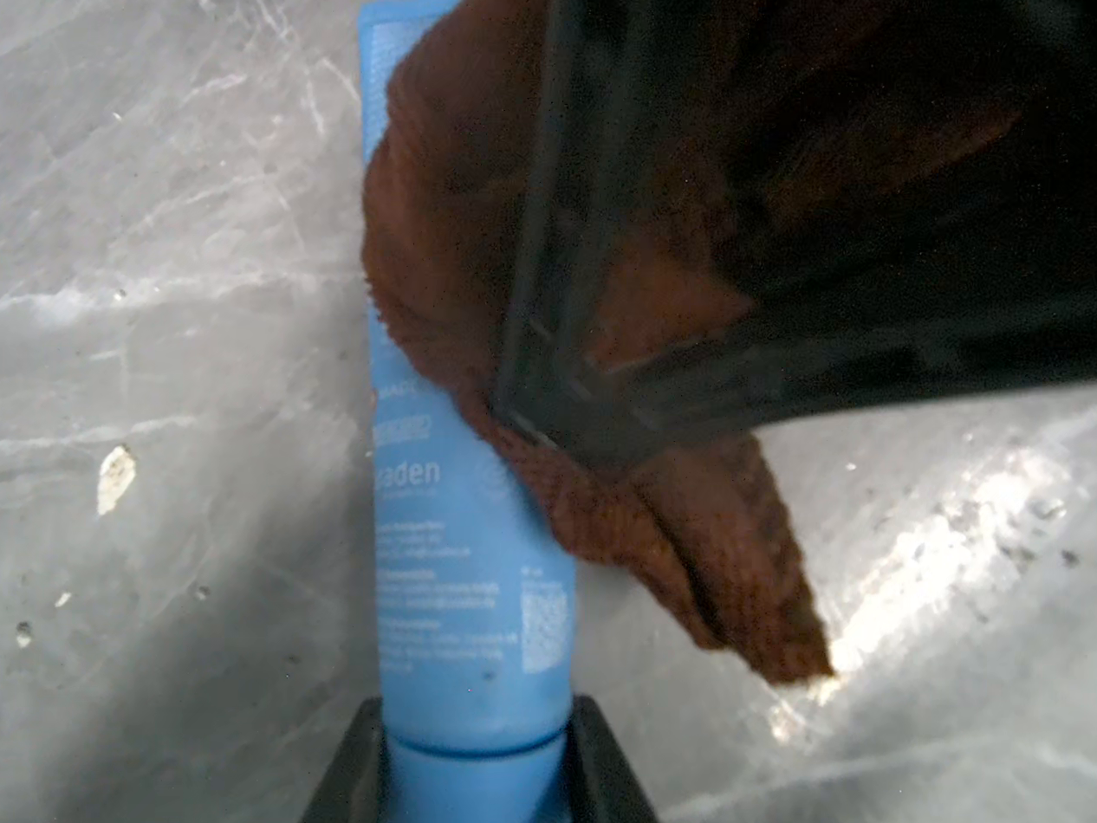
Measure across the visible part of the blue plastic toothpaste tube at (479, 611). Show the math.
Actual size ≈ 3.2 cm
Opposite edges: (377, 613), (574, 610)
Size in pixels = √((574 - 377)² + (613 - 610)²) = 197 px
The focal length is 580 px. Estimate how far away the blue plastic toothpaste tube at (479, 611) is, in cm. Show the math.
Depth = focal length × actual size / size in pixels = 580 × 3.2 / 197 = 9.4 cm
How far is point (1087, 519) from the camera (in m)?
0.09
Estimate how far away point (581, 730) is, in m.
0.09
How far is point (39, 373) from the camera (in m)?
0.13
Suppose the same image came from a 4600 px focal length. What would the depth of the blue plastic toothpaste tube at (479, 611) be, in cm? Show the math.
Depth = focal length × actual size / size in pixels = 4600 × 3.2 / 197 = 74.7 cm
